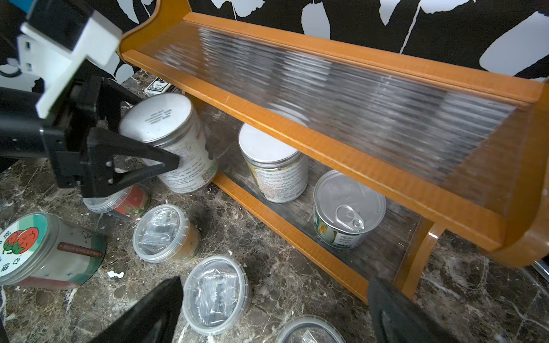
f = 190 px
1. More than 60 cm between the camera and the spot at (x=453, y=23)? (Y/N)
N.
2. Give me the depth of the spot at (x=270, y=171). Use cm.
Somewhere near 22.2 cm.
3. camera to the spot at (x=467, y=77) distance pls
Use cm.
16.8 cm or so.
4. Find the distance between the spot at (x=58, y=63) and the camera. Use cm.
About 14.2 cm.
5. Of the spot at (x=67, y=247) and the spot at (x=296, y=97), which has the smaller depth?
It looks like the spot at (x=296, y=97) is nearer.
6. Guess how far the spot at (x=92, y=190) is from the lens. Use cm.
18.0 cm.
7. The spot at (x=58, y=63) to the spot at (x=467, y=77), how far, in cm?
I'd say 33.0 cm.
